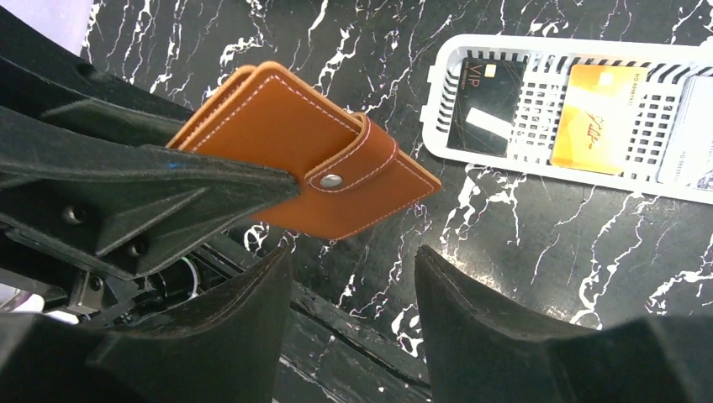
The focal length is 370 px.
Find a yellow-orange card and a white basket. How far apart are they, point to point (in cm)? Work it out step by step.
Yellow-orange card: pixel (602, 96), depth ≈ 29.8 cm
White basket: pixel (551, 54), depth ≈ 30.1 cm
Gap in the image plane ≈ 5.4 cm
Depth gap = 30.1 - 29.8 = 0.3 cm
Straight-line distance = sqrt(gap in the image plane^2 + depth gap^2) = sqrt(5.4^2 + 0.3^2) = 5.4 cm
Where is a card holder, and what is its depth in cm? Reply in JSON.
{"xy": [268, 123], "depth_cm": 12.6}
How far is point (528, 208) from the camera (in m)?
0.34
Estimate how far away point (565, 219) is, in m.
0.33
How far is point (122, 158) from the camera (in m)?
0.12
